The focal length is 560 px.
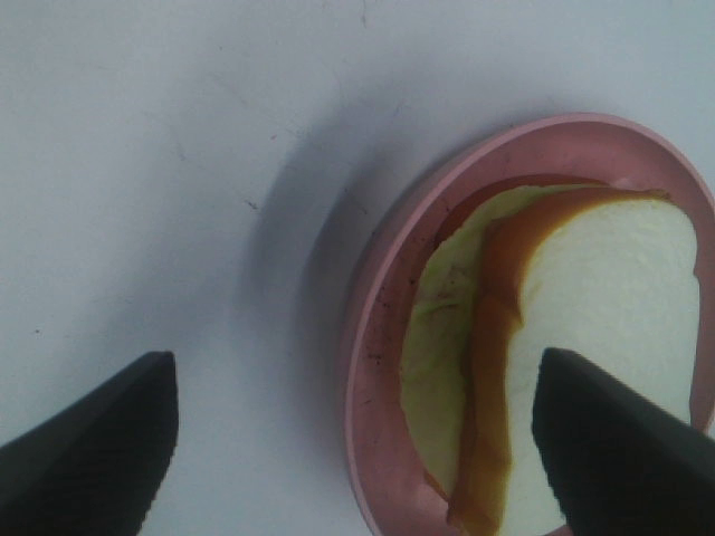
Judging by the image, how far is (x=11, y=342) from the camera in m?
0.179

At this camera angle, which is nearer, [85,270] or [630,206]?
[85,270]

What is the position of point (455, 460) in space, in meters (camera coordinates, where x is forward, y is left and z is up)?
(0.223, -0.039, -0.086)

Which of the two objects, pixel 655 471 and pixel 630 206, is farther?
pixel 630 206

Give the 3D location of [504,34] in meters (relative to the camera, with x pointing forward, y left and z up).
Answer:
(0.236, -0.062, 0.089)

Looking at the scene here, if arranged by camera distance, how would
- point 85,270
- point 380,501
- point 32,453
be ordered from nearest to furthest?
point 32,453 → point 85,270 → point 380,501

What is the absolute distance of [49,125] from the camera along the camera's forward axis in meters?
0.173

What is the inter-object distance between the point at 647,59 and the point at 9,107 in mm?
270

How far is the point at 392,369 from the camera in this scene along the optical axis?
227 millimetres

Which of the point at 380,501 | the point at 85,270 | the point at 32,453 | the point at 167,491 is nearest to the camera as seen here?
the point at 32,453

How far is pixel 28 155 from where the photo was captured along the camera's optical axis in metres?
0.172

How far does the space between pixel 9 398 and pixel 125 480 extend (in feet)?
0.377

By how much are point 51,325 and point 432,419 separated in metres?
0.145

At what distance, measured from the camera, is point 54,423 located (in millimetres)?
86

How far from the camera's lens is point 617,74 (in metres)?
0.266

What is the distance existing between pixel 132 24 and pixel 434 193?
0.111 metres

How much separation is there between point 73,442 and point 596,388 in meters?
0.084

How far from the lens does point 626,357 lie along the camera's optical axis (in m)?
0.226

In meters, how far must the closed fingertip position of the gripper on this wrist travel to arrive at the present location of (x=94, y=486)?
0.054

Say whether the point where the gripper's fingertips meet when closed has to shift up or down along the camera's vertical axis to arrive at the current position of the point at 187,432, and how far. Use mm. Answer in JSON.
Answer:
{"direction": "down", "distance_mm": 38}

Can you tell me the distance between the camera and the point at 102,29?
17.4 centimetres

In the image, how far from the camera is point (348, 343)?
0.210 meters

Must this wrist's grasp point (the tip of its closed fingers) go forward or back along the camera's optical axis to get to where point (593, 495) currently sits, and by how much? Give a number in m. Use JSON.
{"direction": "back", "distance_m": 0.023}

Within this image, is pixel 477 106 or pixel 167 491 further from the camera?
pixel 477 106

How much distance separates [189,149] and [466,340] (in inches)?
4.79

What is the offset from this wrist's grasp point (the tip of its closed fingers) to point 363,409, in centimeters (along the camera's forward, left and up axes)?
(10.7, -0.2, -3.5)

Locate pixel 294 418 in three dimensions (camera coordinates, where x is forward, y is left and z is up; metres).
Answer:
(0.224, 0.025, -0.069)
